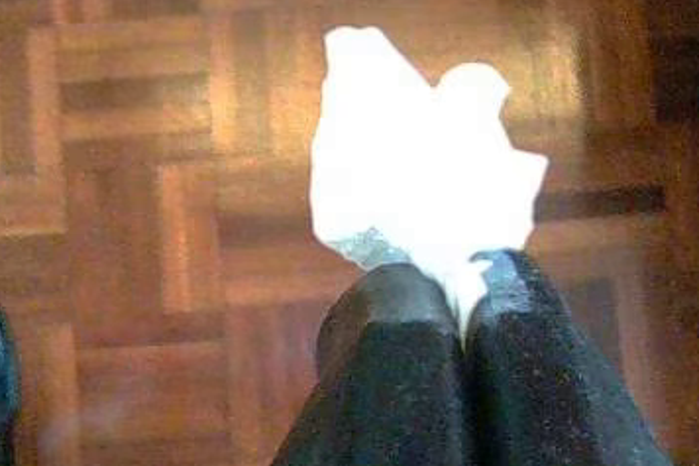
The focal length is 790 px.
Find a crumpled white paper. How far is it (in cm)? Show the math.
Location: (415, 166)
Opposite edges: (313, 144), (533, 216)
Size in pixels = √((533 - 313)² + (216 - 144)²) = 231 px
Physical size ≈ 3.1 cm
Distance from the camera = focal length × physical size / size in pixels = 790 × 3.1 / 231 = 10.6 cm
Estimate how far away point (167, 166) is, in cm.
67.7
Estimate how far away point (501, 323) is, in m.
0.073
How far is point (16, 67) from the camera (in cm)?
68.3
